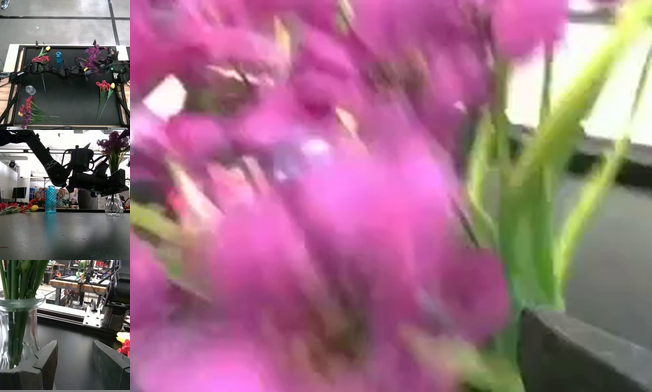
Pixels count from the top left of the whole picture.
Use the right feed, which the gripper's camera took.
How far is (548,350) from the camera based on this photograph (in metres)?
0.097

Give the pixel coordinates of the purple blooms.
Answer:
(325,266)

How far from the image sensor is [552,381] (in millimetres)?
96

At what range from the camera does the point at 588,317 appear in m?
0.420

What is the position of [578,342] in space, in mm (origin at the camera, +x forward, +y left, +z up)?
(91, -26, -21)

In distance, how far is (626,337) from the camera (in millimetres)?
401

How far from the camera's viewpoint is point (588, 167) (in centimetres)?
50.1

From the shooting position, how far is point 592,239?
0.463m

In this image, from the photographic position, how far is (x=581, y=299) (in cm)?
43.2

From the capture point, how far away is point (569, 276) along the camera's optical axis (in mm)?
448
